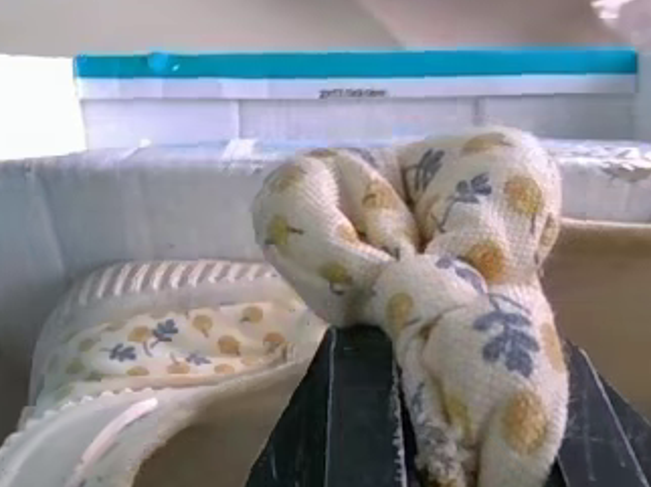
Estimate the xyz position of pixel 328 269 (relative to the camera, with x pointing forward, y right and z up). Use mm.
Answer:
(87, 0, -3)

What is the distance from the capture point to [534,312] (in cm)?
7.4

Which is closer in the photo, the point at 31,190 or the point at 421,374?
the point at 421,374

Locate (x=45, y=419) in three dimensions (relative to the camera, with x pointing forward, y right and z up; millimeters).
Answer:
(142, -49, -31)

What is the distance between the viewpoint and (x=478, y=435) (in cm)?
6.4

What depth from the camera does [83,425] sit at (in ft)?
0.456

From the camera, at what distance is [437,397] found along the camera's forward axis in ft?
0.219

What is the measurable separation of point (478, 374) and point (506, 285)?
15 millimetres

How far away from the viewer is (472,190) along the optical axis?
91mm

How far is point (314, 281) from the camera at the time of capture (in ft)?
0.296

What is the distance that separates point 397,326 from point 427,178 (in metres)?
0.027

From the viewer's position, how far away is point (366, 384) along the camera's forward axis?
7.1 cm

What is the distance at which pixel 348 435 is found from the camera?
6.4cm

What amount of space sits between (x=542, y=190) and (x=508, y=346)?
0.097ft

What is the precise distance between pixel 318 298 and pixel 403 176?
21 mm

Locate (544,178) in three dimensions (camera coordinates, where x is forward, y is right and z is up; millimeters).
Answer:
(93, 26, 8)

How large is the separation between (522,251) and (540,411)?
0.024 metres

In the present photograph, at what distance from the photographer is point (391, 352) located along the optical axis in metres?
0.075

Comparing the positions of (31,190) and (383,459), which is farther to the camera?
(31,190)

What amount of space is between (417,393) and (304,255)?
27 millimetres
